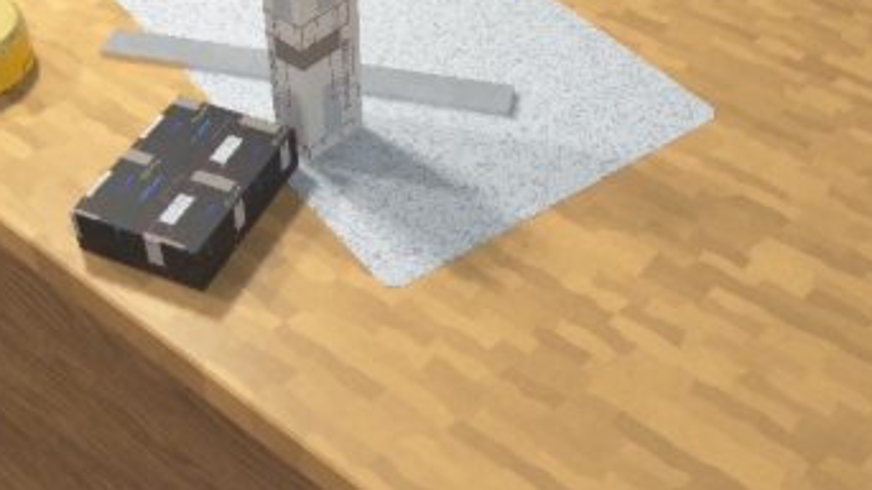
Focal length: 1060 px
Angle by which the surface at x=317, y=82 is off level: 90°
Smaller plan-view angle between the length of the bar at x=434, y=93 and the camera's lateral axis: 12°
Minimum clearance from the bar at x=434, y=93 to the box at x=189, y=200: 6 cm
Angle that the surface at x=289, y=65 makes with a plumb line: 0°
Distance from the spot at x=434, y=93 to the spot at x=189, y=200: 18 cm
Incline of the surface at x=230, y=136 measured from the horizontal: 0°
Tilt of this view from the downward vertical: 44°
